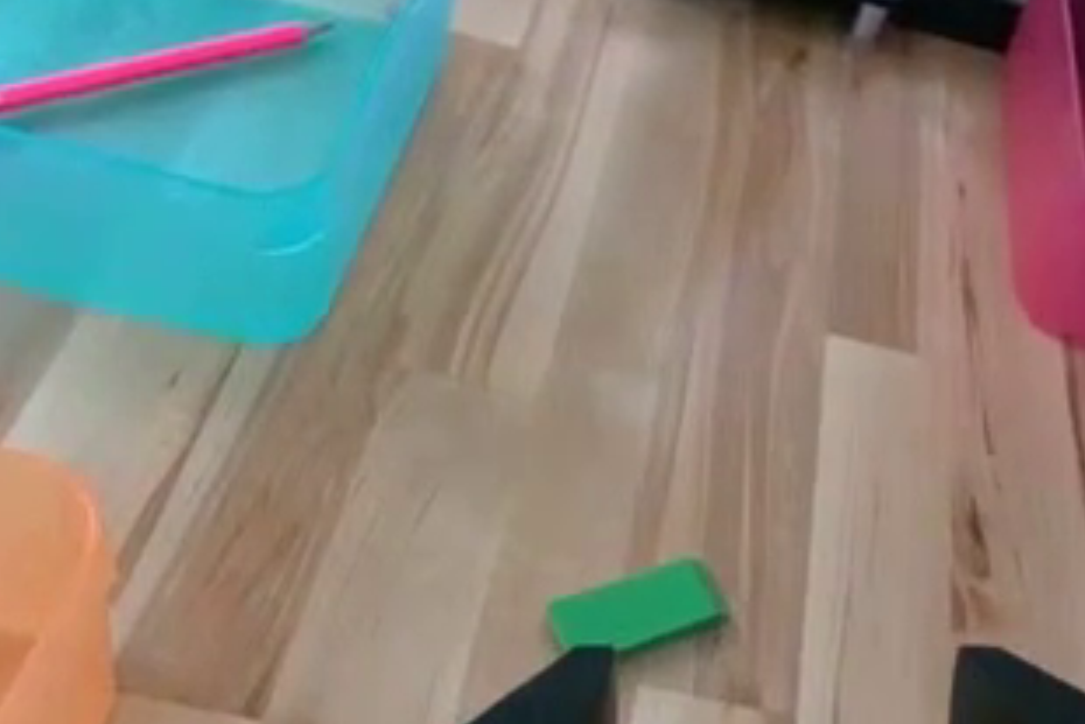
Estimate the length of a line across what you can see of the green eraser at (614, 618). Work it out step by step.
True size ≈ 4.6 cm
Edge pixels: (558, 636), (715, 587)
Size in pixels = √((715 - 558)² + (636 - 587)²) = 164 px
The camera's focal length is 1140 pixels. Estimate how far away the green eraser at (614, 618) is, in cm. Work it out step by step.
Distance from the camera = focal length · true size / size in pixels = 1140 · 4.6 / 164 = 32.0 cm
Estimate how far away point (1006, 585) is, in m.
0.35
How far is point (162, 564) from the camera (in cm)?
29.1
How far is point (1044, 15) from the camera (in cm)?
44.5
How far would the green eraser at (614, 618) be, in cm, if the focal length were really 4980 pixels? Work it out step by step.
Distance from the camera = focal length · true size / size in pixels = 4980 · 4.6 / 164 = 139.7 cm
